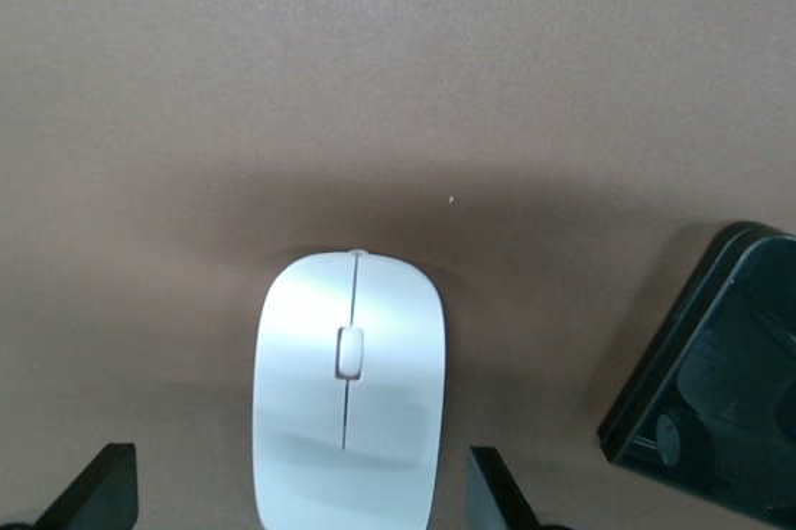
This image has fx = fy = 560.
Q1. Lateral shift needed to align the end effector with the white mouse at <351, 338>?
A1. right 1.4cm

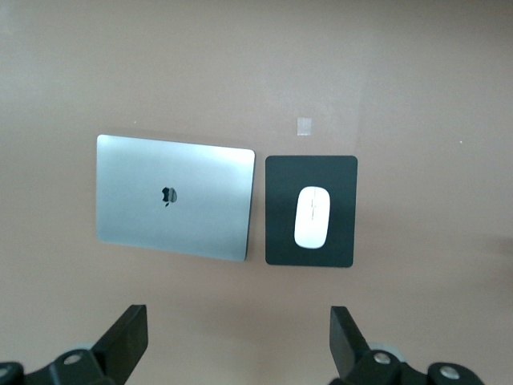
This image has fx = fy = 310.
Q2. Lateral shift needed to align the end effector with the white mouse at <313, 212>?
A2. right 10.8cm

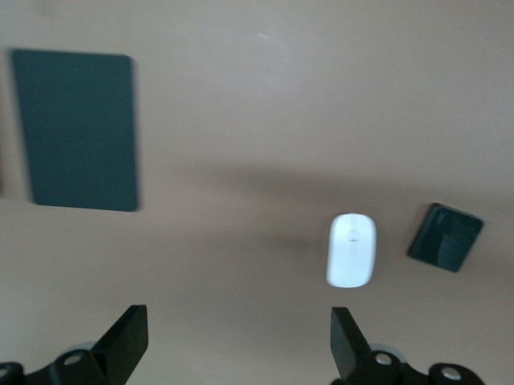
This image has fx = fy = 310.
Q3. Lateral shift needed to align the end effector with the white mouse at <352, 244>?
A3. right 13.7cm

